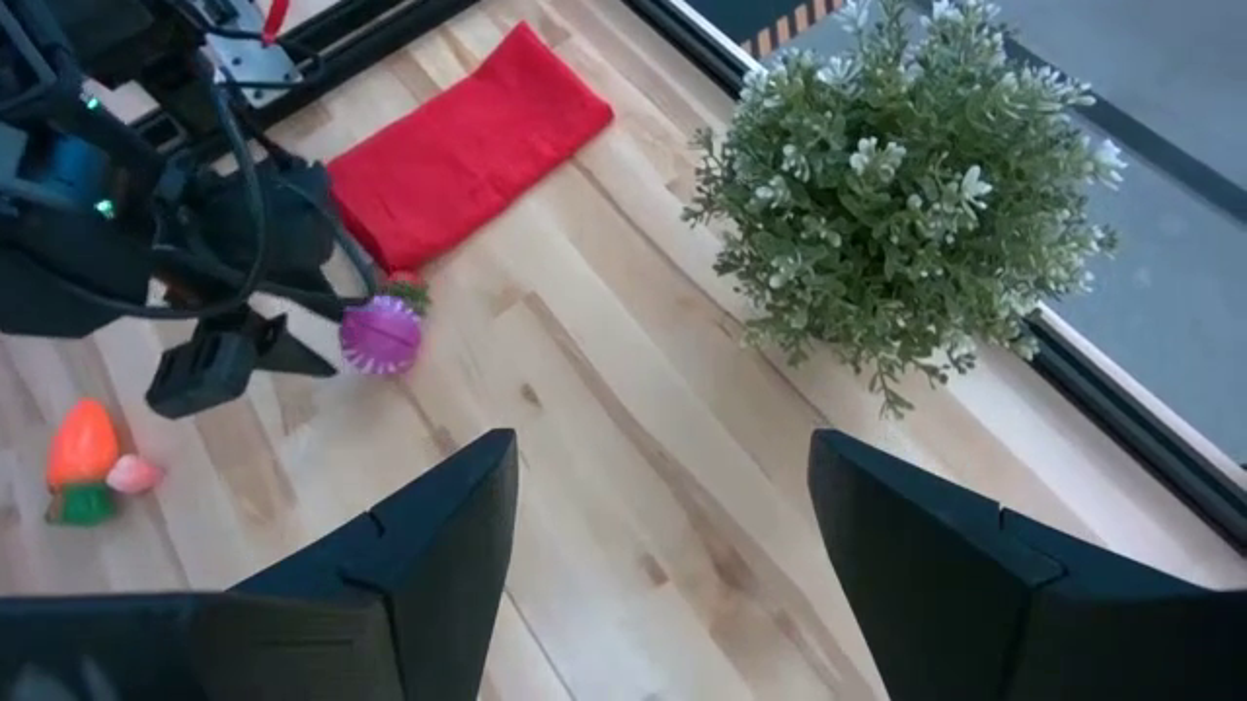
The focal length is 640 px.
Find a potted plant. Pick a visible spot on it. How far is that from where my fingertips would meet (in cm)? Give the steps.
Where the fingertips would meet: at (679, 459), depth ~ 10.9 cm
Potted plant: at (868, 191), depth ~ 25.1 cm
Forward = object depth - fingertip depth = 25.1 - 10.9 = 14.2 cm
Right of the fingertips ~ 8.9 cm
Down from the fingertips ~ -8.2 cm
Total distance = sqrt(forward**2 + right**2 + down**2) = sqrt(14.2**2 + 8.9**2 + (-8.2)**2) = 18.7 cm
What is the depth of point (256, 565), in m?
0.423
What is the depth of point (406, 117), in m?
0.550
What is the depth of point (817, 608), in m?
0.377
